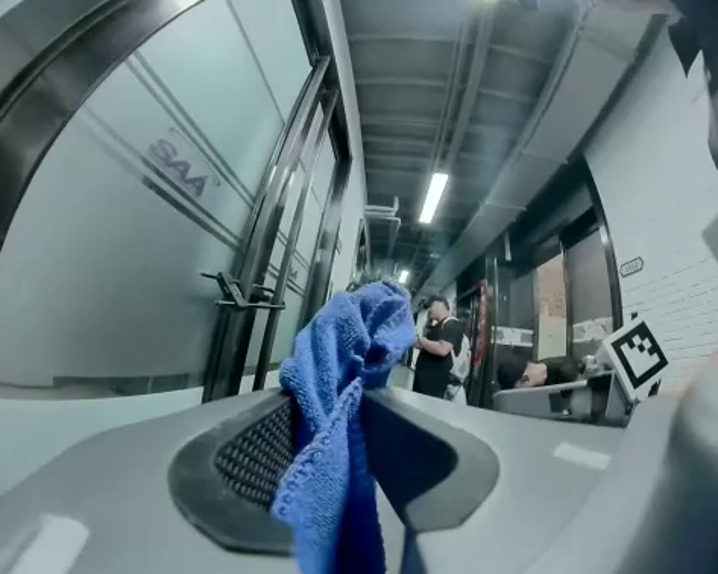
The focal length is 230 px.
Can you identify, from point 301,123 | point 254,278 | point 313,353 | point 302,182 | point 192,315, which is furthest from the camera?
point 302,182

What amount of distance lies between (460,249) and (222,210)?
455.7cm

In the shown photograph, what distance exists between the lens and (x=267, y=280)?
3.092 feet

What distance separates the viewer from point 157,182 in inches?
14.13

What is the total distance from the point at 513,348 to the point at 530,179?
7.891ft

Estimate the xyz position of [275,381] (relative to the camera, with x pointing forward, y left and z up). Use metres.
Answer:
(1.167, 0.454, -0.535)

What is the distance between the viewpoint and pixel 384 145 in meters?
2.739

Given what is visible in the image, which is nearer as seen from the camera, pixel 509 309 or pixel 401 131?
pixel 401 131

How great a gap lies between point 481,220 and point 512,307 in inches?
58.26

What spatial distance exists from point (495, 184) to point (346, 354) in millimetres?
3404

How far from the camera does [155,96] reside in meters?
0.280

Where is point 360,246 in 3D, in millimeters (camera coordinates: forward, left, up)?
(3436, -28, 611)

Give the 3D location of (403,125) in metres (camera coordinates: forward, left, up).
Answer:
(2.409, -0.576, 1.937)

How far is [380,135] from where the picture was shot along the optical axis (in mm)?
2603

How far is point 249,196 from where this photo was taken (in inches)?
28.52

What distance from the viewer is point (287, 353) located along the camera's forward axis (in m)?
1.315

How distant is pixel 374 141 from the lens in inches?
106.67

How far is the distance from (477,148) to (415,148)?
812 mm

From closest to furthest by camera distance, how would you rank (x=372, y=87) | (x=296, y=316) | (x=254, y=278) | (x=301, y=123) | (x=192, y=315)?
(x=192, y=315) → (x=254, y=278) → (x=301, y=123) → (x=296, y=316) → (x=372, y=87)

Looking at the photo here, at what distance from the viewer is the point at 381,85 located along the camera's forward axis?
1.943 metres

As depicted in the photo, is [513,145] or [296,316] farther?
[513,145]

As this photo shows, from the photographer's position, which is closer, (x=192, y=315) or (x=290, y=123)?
(x=192, y=315)

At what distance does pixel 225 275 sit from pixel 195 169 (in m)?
0.310
